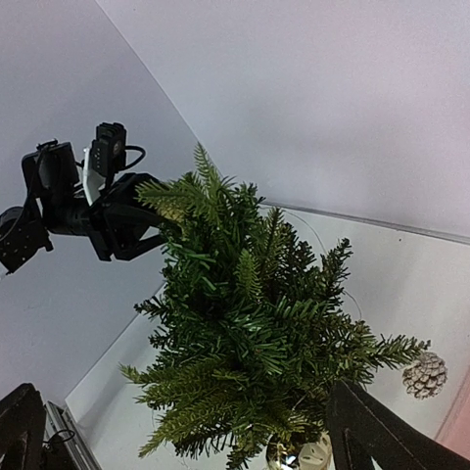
Q: In this image, is the silvery pinecone less than 11 cm from the tips of the fingers? Yes or no?
A: No.
